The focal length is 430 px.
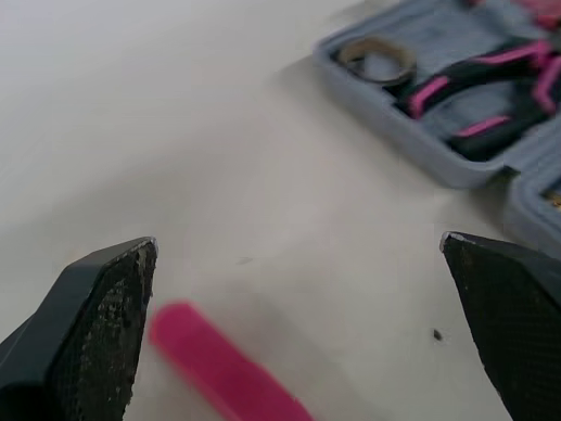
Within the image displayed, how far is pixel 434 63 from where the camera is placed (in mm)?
233

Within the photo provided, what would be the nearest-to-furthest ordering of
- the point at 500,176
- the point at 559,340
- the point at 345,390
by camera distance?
the point at 559,340 < the point at 345,390 < the point at 500,176

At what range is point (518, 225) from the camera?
0.179 metres

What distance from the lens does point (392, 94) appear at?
217 millimetres

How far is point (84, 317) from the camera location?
6.2 centimetres

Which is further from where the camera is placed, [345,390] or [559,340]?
[345,390]

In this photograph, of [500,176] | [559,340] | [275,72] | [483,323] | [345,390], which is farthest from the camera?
[275,72]

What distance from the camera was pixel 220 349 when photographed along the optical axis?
0.514 ft

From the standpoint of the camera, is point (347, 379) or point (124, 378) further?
point (347, 379)

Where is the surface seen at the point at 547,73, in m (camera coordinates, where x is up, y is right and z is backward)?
(0.071, 0.137, -0.222)

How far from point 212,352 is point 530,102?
0.190 m

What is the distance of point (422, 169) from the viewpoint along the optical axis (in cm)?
20.9

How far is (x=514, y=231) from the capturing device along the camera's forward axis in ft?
0.597

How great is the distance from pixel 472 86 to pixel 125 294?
8.35 inches

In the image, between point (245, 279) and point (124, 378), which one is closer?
point (124, 378)

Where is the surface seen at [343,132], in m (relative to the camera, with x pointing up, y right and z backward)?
(0.040, 0.033, -0.223)

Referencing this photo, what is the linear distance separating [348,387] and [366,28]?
203mm

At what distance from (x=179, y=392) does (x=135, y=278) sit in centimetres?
8.0

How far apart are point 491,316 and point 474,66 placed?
17.9cm

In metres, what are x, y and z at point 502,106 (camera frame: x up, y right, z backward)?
(0.052, 0.113, -0.218)

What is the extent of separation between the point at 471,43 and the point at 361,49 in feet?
0.219

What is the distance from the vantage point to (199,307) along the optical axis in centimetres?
17.2

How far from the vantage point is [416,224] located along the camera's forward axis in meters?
0.191
